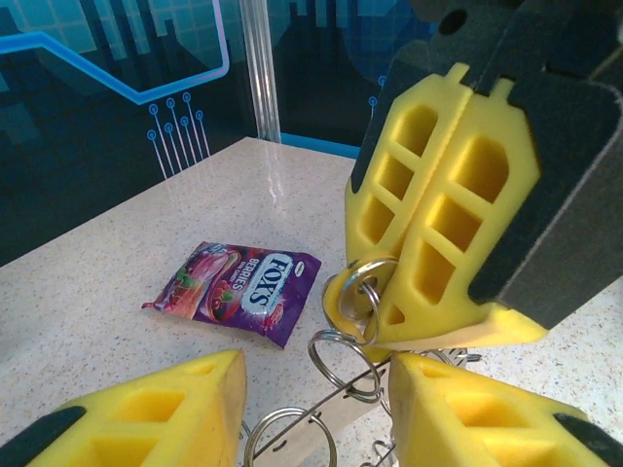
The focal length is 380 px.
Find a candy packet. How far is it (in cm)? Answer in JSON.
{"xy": [238, 290], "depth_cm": 40.1}
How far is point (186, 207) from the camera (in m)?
0.610
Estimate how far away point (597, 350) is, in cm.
34.8
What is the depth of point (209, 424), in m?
0.066
